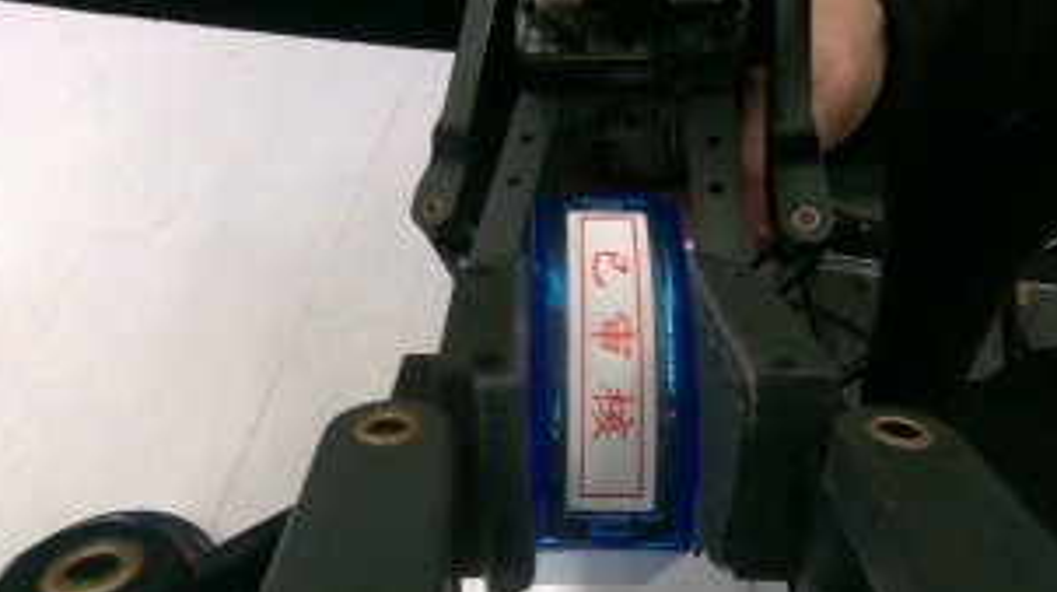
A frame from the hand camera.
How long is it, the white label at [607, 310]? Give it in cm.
4.6 cm.

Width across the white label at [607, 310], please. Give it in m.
0.012 m.

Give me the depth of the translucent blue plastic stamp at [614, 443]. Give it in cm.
10.9 cm.

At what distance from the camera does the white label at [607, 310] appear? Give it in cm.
11.1 cm.

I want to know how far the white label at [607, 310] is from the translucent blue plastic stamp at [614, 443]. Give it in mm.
19 mm.

